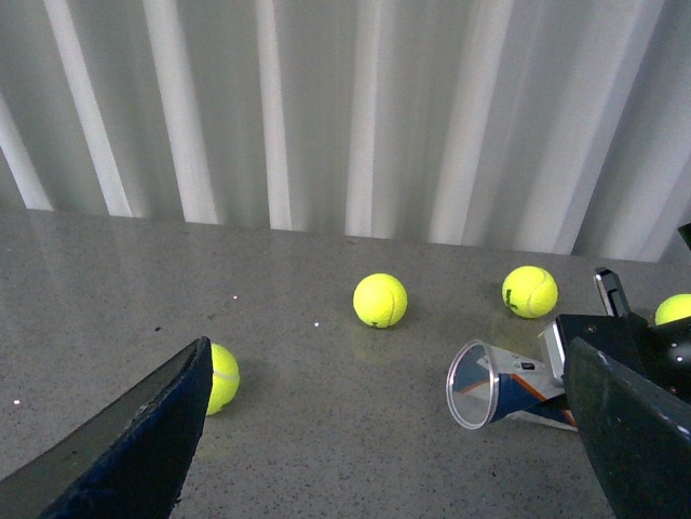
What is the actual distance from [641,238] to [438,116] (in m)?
0.393

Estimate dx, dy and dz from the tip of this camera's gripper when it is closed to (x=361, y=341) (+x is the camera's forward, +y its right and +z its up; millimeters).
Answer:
(421, 11, -69)

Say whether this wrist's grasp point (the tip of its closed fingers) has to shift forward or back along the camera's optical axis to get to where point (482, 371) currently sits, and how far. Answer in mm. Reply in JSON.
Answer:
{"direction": "forward", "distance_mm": 267}

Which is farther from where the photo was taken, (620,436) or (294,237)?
(294,237)

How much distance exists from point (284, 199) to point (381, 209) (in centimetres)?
16.4

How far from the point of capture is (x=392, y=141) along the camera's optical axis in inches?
25.99

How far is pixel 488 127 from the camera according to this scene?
0.634 m

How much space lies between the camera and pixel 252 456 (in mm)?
382

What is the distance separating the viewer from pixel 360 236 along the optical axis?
0.758 metres

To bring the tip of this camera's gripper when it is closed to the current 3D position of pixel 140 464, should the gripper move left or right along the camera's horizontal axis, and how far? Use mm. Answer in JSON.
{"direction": "left", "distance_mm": 43}

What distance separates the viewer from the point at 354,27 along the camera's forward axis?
0.589 metres

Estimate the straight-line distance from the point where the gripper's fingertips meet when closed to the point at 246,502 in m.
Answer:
0.311

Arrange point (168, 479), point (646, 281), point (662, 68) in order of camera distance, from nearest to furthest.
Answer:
1. point (168, 479)
2. point (662, 68)
3. point (646, 281)

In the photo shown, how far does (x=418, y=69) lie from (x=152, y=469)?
2.094 ft

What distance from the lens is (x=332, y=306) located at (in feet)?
1.901

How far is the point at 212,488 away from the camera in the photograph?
355 millimetres

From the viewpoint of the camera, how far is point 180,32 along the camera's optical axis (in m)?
0.602

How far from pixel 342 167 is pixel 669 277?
22.15 inches

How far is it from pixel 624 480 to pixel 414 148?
634 millimetres

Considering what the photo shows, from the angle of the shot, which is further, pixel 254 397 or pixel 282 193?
pixel 282 193

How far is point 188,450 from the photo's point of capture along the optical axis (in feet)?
0.291

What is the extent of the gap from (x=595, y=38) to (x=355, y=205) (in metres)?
0.406

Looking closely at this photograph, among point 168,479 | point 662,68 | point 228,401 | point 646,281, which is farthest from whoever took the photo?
point 646,281

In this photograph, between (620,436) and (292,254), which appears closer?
(620,436)

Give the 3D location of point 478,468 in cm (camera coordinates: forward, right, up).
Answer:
(38.3, 12.0, -18.1)

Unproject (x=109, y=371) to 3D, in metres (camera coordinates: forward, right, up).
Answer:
(0.458, -0.252, -0.113)

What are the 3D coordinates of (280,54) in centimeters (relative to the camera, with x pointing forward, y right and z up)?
(60.1, -9.1, 29.6)
